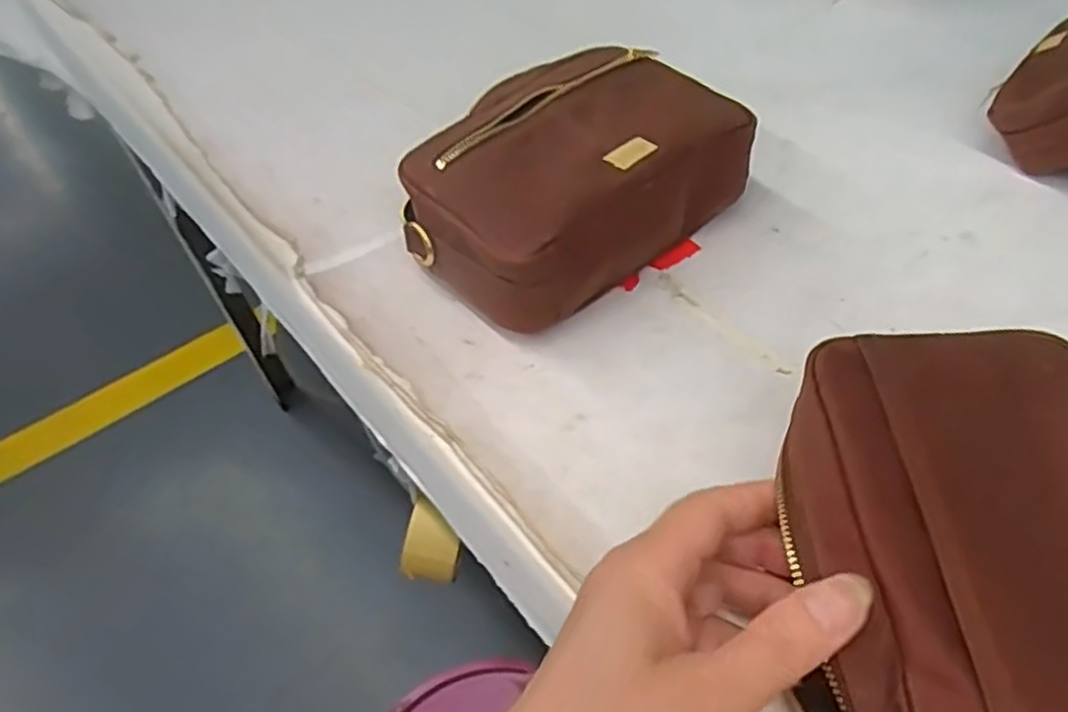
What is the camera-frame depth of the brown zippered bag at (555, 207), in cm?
43.5
